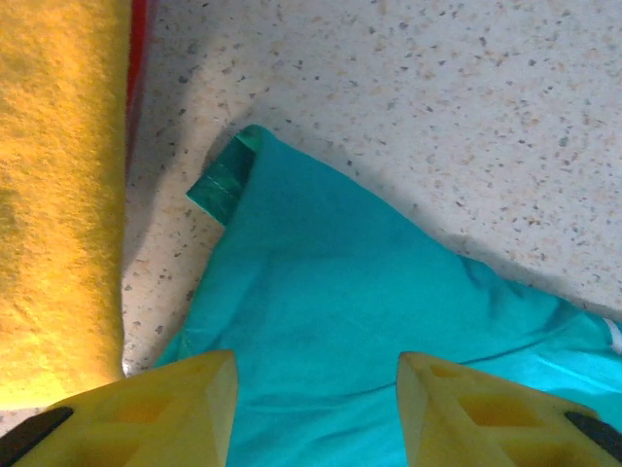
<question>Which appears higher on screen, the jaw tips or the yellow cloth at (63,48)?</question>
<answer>the yellow cloth at (63,48)</answer>
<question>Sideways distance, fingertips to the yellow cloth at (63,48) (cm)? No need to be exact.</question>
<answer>5 to the left</answer>
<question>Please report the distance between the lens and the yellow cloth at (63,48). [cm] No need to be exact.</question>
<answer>7</answer>
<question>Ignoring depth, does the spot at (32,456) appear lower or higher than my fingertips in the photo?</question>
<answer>lower</answer>
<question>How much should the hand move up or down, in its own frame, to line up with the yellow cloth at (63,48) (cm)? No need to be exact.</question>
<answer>7 up</answer>
